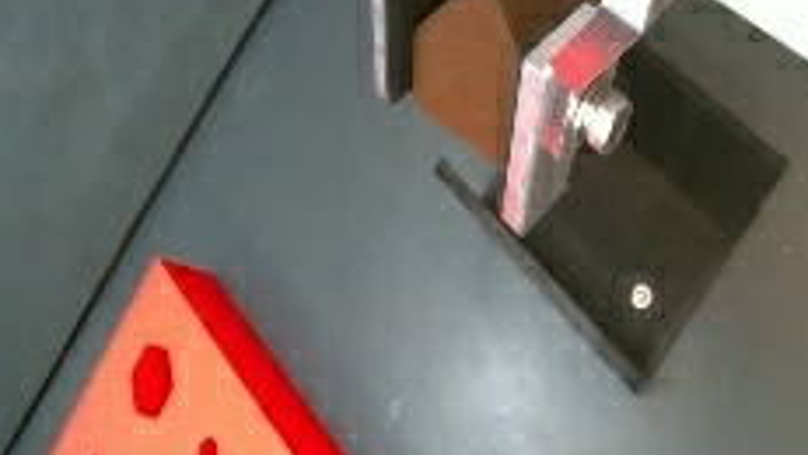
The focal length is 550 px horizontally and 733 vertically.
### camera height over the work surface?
The camera is 31.4 cm above the work surface.

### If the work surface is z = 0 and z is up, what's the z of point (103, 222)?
Relative to the work surface, the height of point (103, 222) is 2.0 cm.

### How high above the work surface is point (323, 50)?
Point (323, 50) is 0.0 cm above the work surface.

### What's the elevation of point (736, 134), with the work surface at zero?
Relative to the work surface, the height of point (736, 134) is 3.7 cm.

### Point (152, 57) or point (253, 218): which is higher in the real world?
Of point (152, 57) and point (253, 218), point (152, 57) is higher.

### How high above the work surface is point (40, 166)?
Relative to the work surface, the height of point (40, 166) is 5.8 cm.

